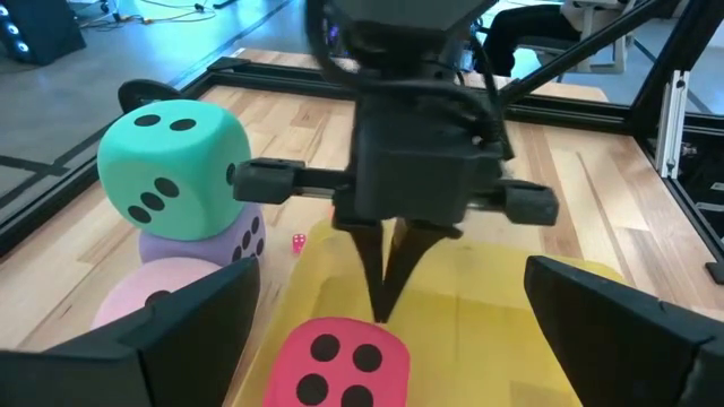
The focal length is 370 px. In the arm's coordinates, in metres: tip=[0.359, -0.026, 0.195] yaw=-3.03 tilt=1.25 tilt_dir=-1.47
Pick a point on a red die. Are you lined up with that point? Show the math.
Red die: pixel (339, 362)
Spot straight below the gripper: below the image
Offset right in the image: about -0.021 m
Offset up in the image: about 0.039 m
Image right, in the arm's axes = (cos(yaw), sin(yaw)) = (cos(-3.03), sin(-3.03)) = (-0.994, -0.111)
Image up, in the arm's axes = (-sin(yaw), cos(yaw)) = (0.111, -0.994)
Move = offset right * image right + offset up * image up = -0.021 * (-0.994, -0.111) + 0.039 * (0.111, -0.994) = (0.025, -0.036) m
Target = tip + move = (0.359, -0.026) + (0.025, -0.036) = (0.384, -0.062) m
Length of the move = sqrt(0.025^2 + (-0.036)^2) = 0.044 m
Lined up (within 0.02 m)? 0.044 >= 0.02, so no
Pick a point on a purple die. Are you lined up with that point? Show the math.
Purple die: pixel (226, 243)
Spot straight below the gripper: below the image
Offset right in the image: about -0.116 m
Offset up in the image: about 0.137 m
Image right, in the arm's axes = (cos(yaw), sin(yaw)) = (cos(-3.03), sin(-3.03)) = (-0.994, -0.111)
Image up, in the arm's axes = (-sin(yaw), cos(yaw)) = (0.111, -0.994)
Move = offset right * image right + offset up * image up = -0.116 * (-0.994, -0.111) + 0.137 * (0.111, -0.994) = (0.131, -0.123) m
Target = tip + move = (0.359, -0.026) + (0.131, -0.123) = (0.490, -0.149) m
Length of the move = sqrt(0.131^2 + (-0.123)^2) = 0.180 m
Lined up (within 0.02 m)? 0.180 >= 0.02, so no
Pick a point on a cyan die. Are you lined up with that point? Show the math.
Cyan die: pixel (175, 158)
Spot straight below the gripper: below the image
Offset right in the image: about -0.130 m
Offset up in the image: about 0.129 m
Image right, in the arm's axes = (cos(yaw), sin(yaw)) = (cos(-3.03), sin(-3.03)) = (-0.994, -0.111)
Image up, in the arm's axes = (-sin(yaw), cos(yaw)) = (0.111, -0.994)
Move = offset right * image right + offset up * image up = -0.130 * (-0.994, -0.111) + 0.129 * (0.111, -0.994) = (0.144, -0.114) m
Target = tip + move = (0.359, -0.026) + (0.144, -0.114) = (0.503, -0.140) m
Length of the move = sqrt(0.144^2 + (-0.114)^2) = 0.184 m
Lined up (within 0.02 m)? 0.184 >= 0.02, so no
